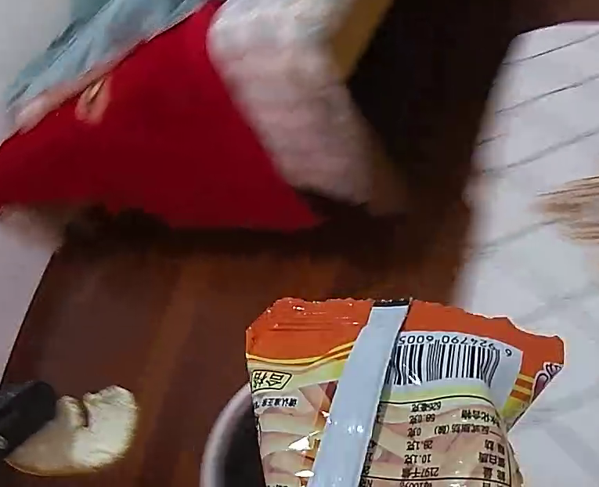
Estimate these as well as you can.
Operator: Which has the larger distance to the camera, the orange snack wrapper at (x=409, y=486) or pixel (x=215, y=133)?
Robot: Pixel (x=215, y=133).
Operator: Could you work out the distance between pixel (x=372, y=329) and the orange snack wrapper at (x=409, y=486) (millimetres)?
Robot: Roughly 34 millimetres.
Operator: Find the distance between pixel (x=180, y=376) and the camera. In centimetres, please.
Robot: Roughly 105.4 centimetres.
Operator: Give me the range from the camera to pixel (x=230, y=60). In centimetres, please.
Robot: Roughly 68.5 centimetres.
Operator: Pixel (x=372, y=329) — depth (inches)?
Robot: Roughly 3.8 inches.
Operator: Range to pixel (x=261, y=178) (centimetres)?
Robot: Roughly 85.8 centimetres.
